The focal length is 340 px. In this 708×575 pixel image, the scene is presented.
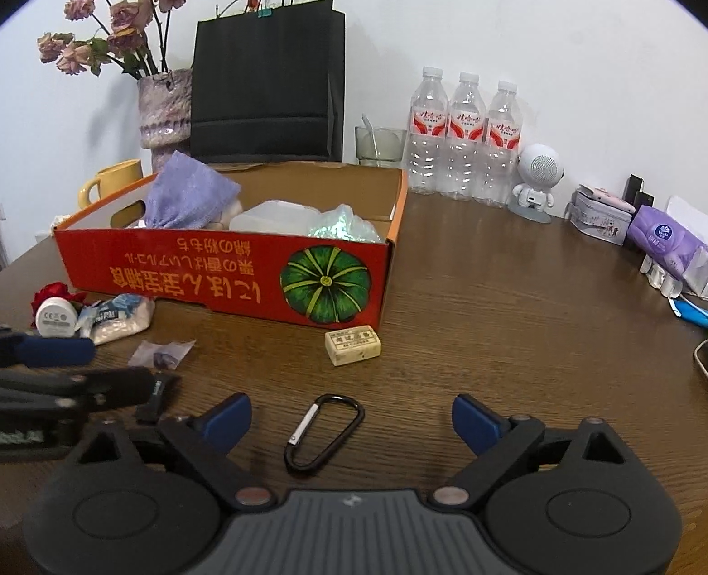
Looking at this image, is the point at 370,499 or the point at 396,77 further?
the point at 396,77

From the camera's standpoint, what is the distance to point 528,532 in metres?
0.04

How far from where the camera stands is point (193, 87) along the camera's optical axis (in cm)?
46.0

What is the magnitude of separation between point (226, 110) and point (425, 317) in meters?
0.47

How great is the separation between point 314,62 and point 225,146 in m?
0.21

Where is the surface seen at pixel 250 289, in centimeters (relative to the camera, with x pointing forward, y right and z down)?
(22.8, -7.2, 0.1)

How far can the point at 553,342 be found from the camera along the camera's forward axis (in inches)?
9.31

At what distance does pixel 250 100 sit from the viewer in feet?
1.53

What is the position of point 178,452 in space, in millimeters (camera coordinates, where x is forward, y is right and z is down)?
(65, -42, 38)

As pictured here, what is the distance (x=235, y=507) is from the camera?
0.05 metres

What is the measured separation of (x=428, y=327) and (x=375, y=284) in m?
0.07

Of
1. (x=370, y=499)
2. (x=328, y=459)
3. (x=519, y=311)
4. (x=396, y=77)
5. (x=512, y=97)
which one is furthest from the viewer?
(x=396, y=77)

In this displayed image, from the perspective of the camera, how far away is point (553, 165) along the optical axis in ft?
1.51

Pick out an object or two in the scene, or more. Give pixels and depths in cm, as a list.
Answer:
- black carabiner [323, 432]: 16.6 cm
- yellow mug [110, 181]: 46.5 cm
- black bag [266, 82]: 44.8 cm
- beige eraser [353, 345]: 20.8 cm
- white robot speaker [536, 181]: 48.9 cm
- red cardboard box [217, 276]: 22.6 cm

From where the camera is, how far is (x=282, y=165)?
15.86 inches

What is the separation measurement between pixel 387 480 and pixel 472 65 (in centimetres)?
61.1

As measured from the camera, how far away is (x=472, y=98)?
469 millimetres

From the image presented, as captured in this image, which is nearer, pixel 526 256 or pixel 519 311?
pixel 519 311
